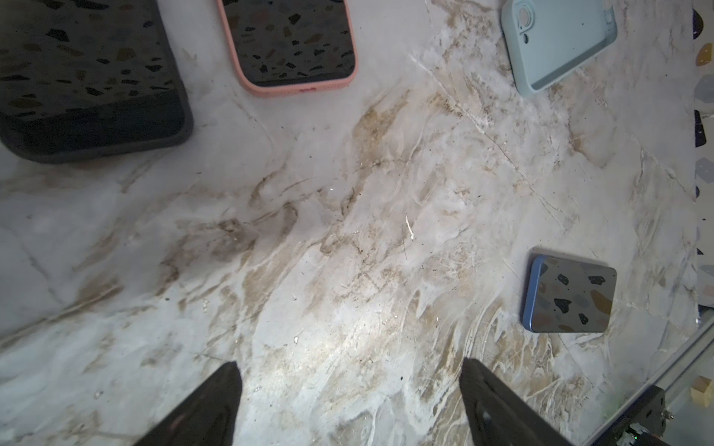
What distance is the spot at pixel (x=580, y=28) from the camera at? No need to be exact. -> About 249 millimeters from the camera.
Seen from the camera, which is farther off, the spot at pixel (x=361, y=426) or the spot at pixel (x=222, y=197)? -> That would be the spot at pixel (x=361, y=426).
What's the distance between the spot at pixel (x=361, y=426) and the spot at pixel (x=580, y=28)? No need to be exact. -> About 397 millimeters.
